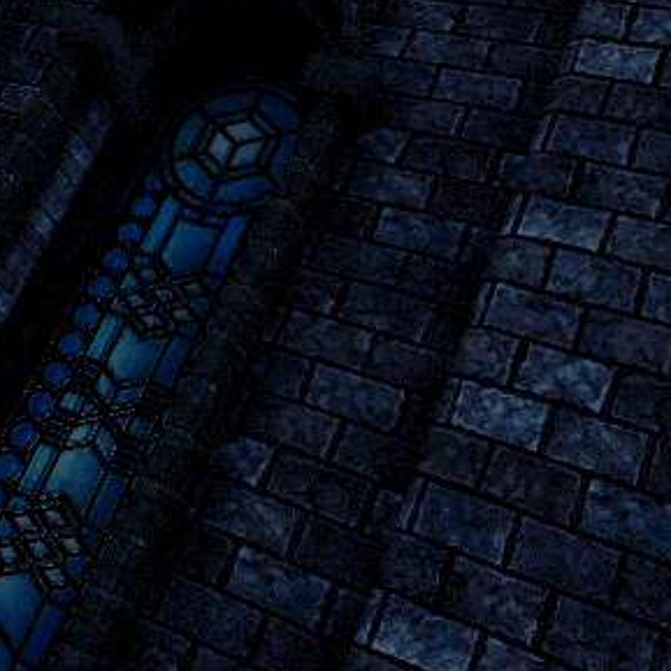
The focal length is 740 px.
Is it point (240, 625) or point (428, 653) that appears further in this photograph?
point (240, 625)

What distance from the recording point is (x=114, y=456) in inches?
129

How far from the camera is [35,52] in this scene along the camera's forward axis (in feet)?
12.2

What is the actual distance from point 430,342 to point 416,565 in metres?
0.92

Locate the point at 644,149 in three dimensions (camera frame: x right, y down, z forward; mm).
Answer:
(1056, -650, 2891)

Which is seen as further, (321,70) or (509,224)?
(321,70)

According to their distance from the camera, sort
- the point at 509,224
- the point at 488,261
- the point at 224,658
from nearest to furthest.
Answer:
the point at 224,658 < the point at 509,224 < the point at 488,261

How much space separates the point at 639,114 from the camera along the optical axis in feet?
9.69

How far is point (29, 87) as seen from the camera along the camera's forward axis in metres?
3.63

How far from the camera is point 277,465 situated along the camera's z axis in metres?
2.77

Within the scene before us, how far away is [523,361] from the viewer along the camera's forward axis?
2585 mm

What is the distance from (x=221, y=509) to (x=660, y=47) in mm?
2381

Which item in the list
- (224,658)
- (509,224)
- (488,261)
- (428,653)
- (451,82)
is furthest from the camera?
(451,82)

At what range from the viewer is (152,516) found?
2.46 meters

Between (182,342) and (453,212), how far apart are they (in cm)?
135

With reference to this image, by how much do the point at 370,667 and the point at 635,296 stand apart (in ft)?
4.84

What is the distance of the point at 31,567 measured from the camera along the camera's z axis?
308cm

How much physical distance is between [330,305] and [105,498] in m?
1.32

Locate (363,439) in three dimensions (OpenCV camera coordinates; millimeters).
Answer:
(81, 392, 2794)

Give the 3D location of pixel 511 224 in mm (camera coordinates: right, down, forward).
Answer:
(599, -390, 2818)

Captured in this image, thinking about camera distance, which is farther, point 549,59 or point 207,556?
point 549,59

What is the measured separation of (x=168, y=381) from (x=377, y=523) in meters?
1.27

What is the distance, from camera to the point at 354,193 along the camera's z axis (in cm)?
324
